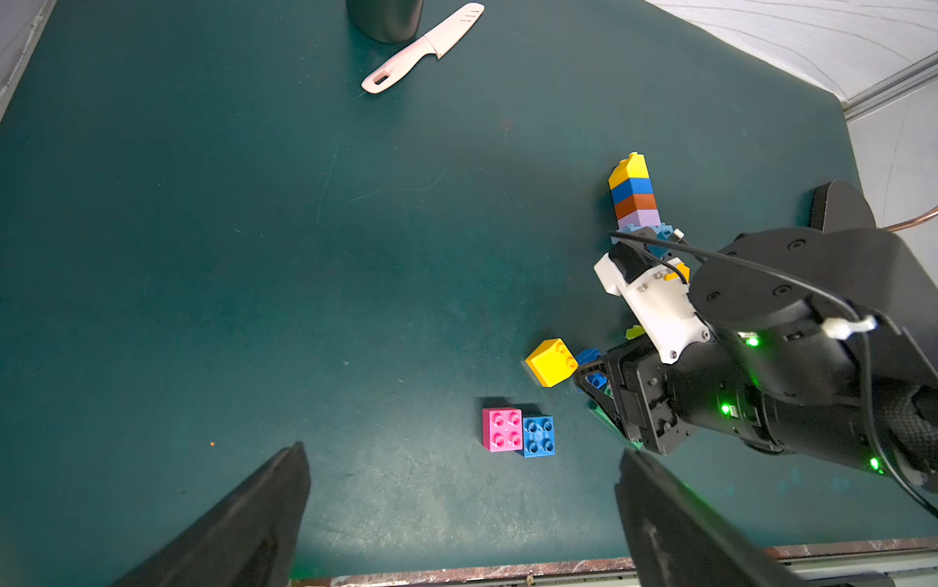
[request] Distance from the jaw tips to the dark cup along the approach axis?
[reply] Approximately 344 mm.
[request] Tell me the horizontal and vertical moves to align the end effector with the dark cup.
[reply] Left by 78 mm; up by 163 mm.
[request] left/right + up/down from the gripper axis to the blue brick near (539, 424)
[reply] Right by 70 mm; down by 160 mm.
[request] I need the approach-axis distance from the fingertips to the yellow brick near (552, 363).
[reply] Approximately 184 mm.
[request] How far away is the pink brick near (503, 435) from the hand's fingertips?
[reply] Approximately 215 mm.
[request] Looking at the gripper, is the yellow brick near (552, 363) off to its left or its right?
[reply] Right.
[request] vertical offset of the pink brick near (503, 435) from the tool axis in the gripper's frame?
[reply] Down by 156 mm.
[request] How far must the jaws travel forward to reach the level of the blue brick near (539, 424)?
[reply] Approximately 158 mm.
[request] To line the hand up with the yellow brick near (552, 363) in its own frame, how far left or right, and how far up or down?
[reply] Right by 83 mm; down by 114 mm.
